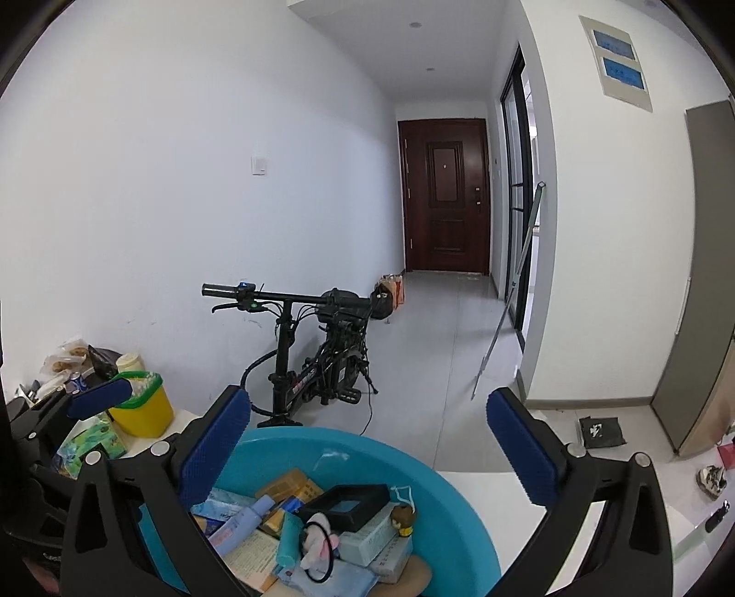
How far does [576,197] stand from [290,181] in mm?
1374

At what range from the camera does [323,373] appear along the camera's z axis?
3.733ft

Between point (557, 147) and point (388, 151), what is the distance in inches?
97.46

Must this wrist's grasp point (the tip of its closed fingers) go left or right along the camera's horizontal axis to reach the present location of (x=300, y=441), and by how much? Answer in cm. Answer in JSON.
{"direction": "left", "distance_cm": 7.4}

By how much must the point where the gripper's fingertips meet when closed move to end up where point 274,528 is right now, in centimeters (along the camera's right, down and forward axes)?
(-9.0, 17.7, 7.0)

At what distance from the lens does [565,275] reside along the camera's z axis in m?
1.04

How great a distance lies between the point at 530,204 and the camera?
179.9 cm

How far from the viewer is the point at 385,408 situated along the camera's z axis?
1487mm

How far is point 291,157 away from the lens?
1.28m

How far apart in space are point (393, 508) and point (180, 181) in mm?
1010

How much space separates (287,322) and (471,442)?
3.402ft

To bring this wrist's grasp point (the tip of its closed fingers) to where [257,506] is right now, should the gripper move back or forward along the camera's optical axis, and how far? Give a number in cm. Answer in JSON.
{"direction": "forward", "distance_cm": 8.0}

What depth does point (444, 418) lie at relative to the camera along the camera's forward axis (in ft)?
4.49

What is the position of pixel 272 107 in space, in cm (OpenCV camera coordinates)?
(-45.1, -96.4, 106.3)

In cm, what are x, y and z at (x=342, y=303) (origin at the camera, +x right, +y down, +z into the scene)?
(-6.6, -0.9, 81.6)

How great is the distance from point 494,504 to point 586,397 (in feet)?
4.86

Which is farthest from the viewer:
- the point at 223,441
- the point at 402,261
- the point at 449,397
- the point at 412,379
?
the point at 402,261

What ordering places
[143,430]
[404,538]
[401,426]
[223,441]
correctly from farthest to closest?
[401,426]
[143,430]
[404,538]
[223,441]

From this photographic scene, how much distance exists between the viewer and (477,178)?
328.5 cm

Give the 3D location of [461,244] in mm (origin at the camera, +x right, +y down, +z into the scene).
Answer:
(1338, -867, 3720)

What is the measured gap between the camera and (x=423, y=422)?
136.6 centimetres

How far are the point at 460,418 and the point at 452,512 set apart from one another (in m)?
1.31

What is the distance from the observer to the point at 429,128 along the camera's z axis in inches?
126.84

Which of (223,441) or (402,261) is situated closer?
(223,441)

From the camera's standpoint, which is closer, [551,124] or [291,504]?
[291,504]

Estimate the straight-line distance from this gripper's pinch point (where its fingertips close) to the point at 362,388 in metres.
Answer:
1.60
